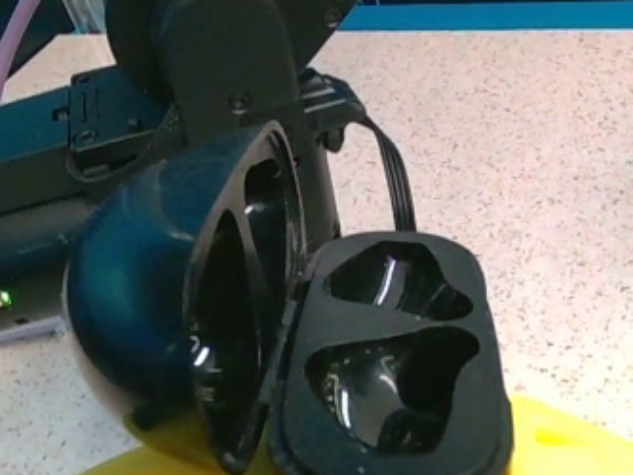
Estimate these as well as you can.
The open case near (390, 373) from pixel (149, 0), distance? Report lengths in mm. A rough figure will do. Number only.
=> 140
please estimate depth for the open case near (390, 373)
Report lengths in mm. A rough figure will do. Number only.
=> 75
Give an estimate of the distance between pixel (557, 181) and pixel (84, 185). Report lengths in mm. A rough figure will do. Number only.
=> 369
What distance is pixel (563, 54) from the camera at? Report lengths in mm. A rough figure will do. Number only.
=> 614
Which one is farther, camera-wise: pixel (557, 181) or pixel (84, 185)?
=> pixel (557, 181)
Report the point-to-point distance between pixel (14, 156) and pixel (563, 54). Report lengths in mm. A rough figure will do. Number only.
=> 514
